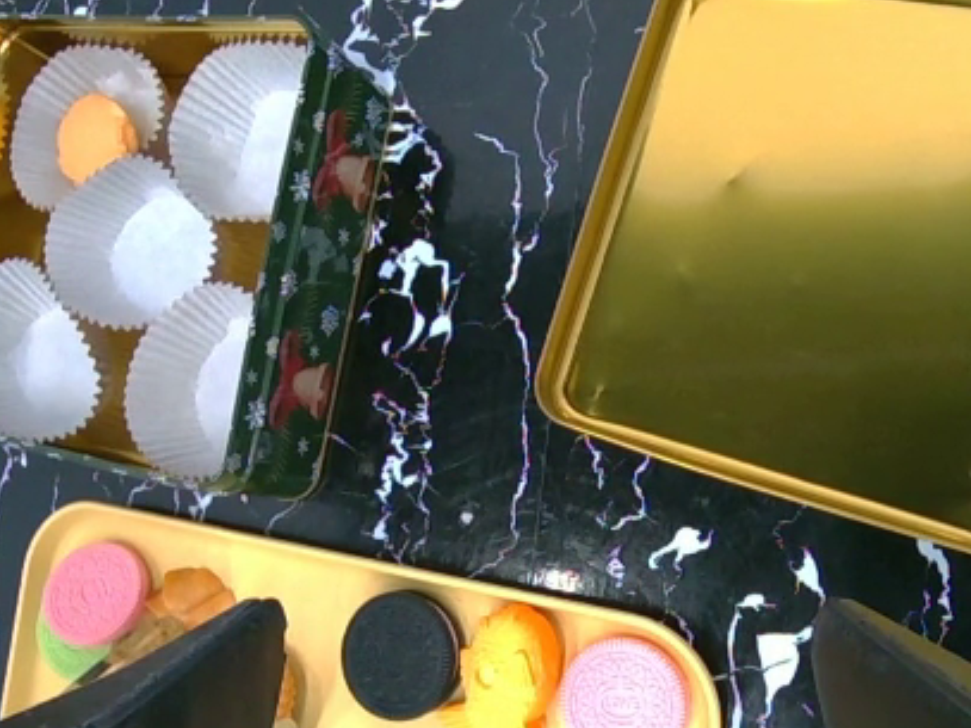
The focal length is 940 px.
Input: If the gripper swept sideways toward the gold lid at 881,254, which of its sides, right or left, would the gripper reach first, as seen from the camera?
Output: left
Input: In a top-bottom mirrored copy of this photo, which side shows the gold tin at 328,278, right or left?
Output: left
